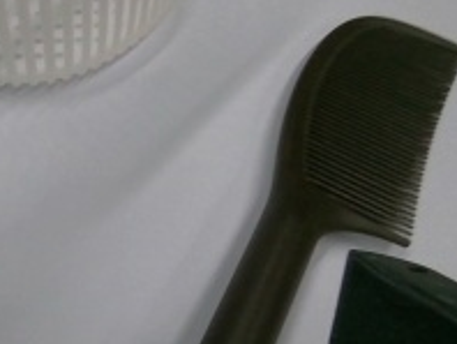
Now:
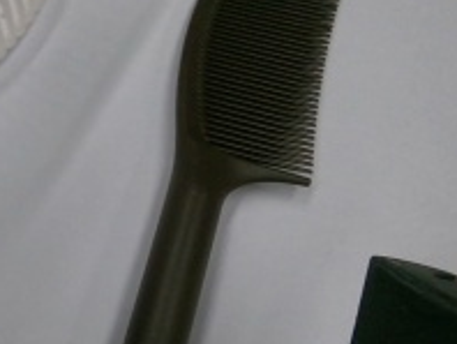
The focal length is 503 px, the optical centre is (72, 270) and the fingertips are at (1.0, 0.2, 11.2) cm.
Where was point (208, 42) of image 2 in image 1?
[320, 92]
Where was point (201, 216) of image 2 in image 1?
[296, 247]
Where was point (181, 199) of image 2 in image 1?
[276, 226]
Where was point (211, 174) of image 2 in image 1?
[308, 209]
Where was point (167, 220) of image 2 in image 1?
[257, 245]
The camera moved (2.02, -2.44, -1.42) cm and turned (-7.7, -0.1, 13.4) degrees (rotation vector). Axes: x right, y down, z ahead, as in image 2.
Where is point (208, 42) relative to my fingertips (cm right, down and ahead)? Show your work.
In image 1: (320, 92)
Lens distortion: small
Without the rotation = (320, 92) rotated by (7.7, 0.1, -13.4) degrees = (278, -46)
Parallax in y = -46 - 42 = -88 px
Pixels from centre = -46 - 270 = -316 px
Depth = (focal length * move down - pixels from centre * move ahead) / parallax = (503 * (-2.44) - (-316) * (-1.42)) / (-88) = (-1227.32 - 448.72) / (-88) = -1676.04 / (-88) = 19.0 cm
Right of the camera = (x - centre x) * depth / focal length = (208 - 72) * 19.0 / 503 = 5.1 cm
Down from the camera = (y - centre y) * depth / focal length = (42 - 270) * 19.0 / 503 = -8.6 cm
From the fingertips = (right, down, depth) - fingertips = (5.1, -8.6, 19.0) - (1.0, 0.2, 11.2) = (4.1, -8.8, 7.8) cm
Between the fingers? no
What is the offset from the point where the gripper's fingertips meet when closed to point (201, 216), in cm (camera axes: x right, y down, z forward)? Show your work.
In image 1: (296, 247)
Lens distortion: small
Without the rotation = (296, 247) rotated by (7.7, 0.1, -13.4) degrees = (282, 126)
Parallax in y = 126 - 216 = -90 px
Pixels from centre = 126 - 270 = -144 px
Depth = (focal length * move down - pixels from centre * move ahead) / parallax = (503 * (-2.44) - (-144) * (-1.42)) / (-90) = (-1227.32 - 204.48) / (-90) = -1431.8 / (-90) = 15.9 cm
Right of the camera = (x - centre x) * depth / focal length = (201 - 72) * 15.9 / 503 = 4.1 cm
Down from the camera = (y - centre y) * depth / focal length = (216 - 270) * 15.9 / 503 = -1.7 cm
From the fingertips = (right, down, depth) - fingertips = (4.1, -1.7, 15.9) - (1.0, 0.2, 11.2) = (3.1, -1.9, 4.7) cm
Between the fingers? no
